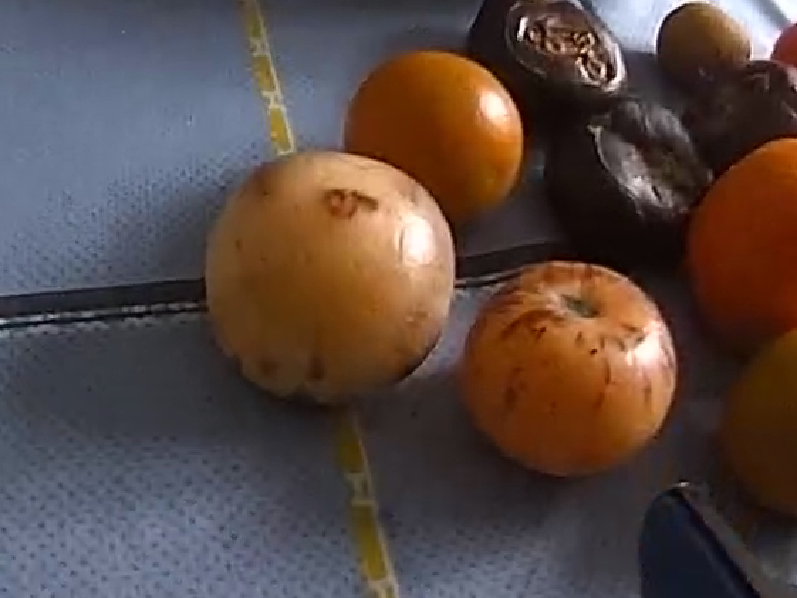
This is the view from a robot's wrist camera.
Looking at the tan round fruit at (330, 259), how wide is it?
Approximately 4.2 centimetres.

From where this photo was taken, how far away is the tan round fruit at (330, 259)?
Somewhere near 14.1 centimetres.

